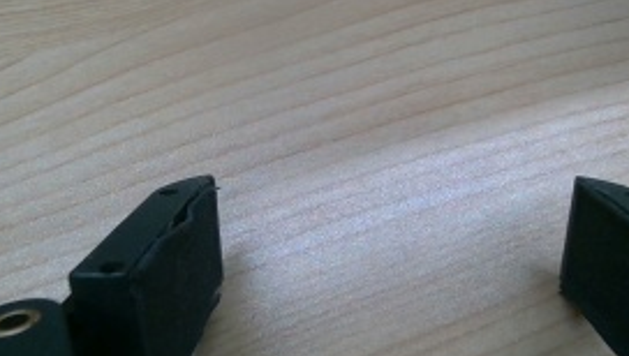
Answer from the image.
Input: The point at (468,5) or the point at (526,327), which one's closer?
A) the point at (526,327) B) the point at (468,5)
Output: A
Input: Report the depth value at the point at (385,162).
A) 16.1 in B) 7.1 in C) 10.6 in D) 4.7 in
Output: D
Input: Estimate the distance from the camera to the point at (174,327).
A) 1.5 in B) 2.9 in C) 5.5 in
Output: B
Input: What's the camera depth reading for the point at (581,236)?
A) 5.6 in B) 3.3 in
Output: B
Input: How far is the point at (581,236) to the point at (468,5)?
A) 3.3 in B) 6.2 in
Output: A
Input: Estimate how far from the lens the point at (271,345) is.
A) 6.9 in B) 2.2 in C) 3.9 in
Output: C
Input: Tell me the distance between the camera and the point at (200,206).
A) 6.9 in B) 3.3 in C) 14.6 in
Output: B
